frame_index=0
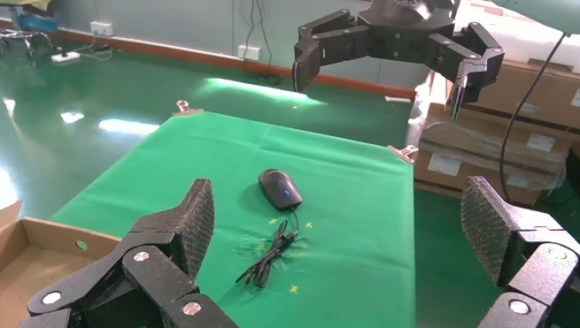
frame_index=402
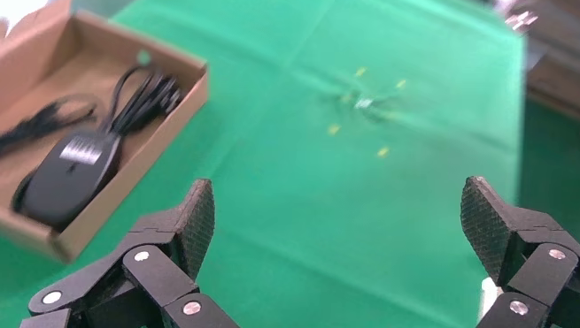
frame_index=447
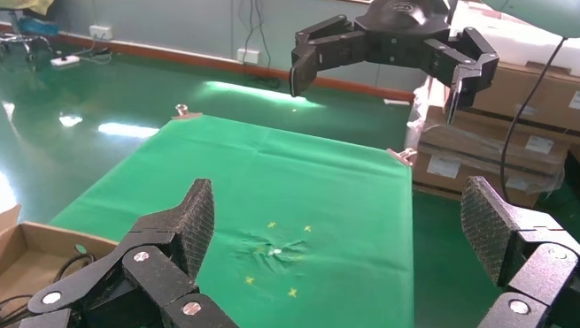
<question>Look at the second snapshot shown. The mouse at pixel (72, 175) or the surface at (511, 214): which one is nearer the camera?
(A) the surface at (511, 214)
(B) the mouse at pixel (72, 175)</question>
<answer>A</answer>
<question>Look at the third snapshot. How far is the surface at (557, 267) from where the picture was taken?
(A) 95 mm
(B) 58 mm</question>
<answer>A</answer>
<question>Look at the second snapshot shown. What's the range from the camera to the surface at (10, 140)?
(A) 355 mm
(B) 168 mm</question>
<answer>A</answer>
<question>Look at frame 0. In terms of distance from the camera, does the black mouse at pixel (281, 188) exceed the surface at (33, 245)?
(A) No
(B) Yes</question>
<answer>B</answer>
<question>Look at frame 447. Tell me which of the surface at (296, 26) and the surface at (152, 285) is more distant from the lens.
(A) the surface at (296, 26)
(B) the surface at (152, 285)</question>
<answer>A</answer>
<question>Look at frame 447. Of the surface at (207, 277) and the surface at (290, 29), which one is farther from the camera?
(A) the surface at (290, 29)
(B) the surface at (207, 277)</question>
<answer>A</answer>
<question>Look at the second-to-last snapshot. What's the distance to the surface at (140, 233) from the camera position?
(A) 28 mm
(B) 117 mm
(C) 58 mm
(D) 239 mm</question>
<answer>B</answer>
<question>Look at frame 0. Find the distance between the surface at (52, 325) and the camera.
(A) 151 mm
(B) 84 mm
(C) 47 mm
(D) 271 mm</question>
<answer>B</answer>
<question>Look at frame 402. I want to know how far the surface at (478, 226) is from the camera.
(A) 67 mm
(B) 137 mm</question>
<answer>B</answer>
